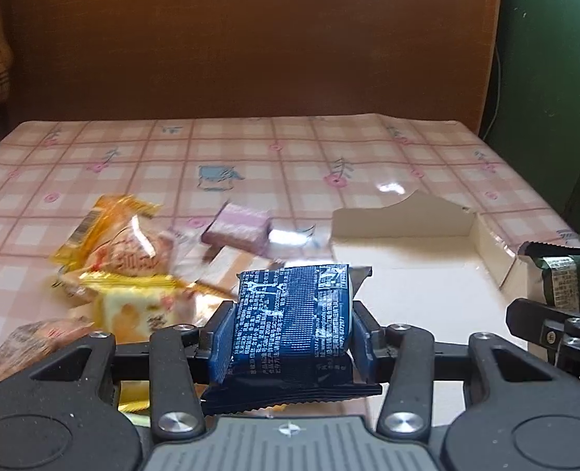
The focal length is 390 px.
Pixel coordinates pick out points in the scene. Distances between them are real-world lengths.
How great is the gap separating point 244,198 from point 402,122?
1.087ft

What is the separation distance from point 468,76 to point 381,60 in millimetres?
278

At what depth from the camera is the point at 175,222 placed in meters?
0.36

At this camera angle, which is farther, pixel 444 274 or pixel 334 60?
pixel 334 60

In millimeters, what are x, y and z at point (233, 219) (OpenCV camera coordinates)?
(-49, -14, 332)

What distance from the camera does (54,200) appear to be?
0.37 m

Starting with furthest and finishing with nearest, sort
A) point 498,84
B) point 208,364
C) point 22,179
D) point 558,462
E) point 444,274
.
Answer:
point 498,84 > point 22,179 > point 444,274 > point 208,364 > point 558,462

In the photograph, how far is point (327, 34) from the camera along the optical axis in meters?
0.90

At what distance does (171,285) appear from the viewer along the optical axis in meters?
0.25

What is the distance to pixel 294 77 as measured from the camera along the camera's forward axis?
0.96 m

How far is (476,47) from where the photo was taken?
36.03 inches

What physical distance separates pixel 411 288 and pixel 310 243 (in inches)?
3.88

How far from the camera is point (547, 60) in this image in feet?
2.66

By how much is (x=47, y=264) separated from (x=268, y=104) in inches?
32.22

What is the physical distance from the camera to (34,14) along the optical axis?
782 mm

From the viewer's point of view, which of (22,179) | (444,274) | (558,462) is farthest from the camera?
(22,179)

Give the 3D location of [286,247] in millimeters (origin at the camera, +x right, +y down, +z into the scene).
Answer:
(-3, 10, 337)

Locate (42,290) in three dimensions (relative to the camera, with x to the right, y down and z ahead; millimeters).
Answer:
(-209, 49, 273)

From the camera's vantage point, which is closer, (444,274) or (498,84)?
(444,274)

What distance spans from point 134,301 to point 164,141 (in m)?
0.32

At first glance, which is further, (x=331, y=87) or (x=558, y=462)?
(x=331, y=87)

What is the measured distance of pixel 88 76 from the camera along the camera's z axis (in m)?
0.91

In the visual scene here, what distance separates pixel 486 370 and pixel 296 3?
99.4cm
